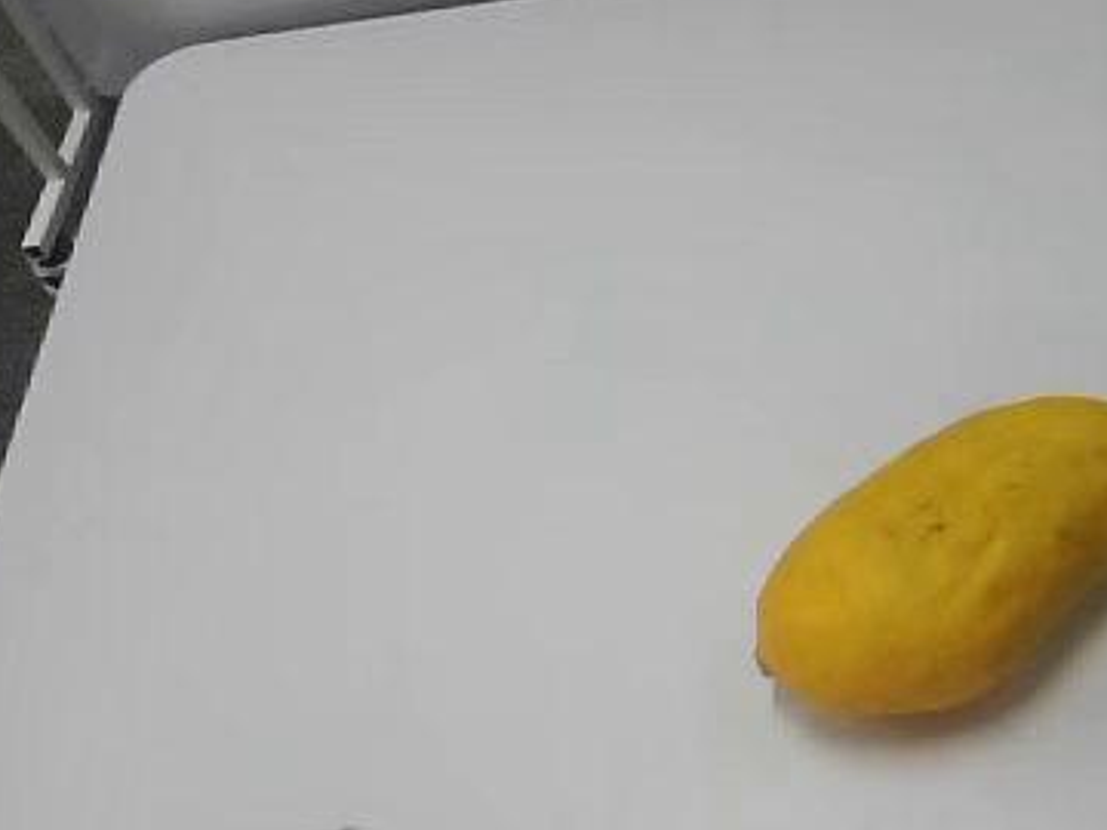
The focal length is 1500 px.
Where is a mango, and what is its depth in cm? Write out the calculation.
Pixel: (948, 567)
Endpoints: (882, 469), (1052, 638)
Span in pixels = √((1052 − 882)² + (638 − 469)²) = 240 px
True span ≈ 6.1 cm
Depth = focal length × true span ÷ span in pixels = 1500 × 6.1 ÷ 240 = 38.1 cm
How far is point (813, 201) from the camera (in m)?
0.512
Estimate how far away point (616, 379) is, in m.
0.483
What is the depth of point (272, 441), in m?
0.492
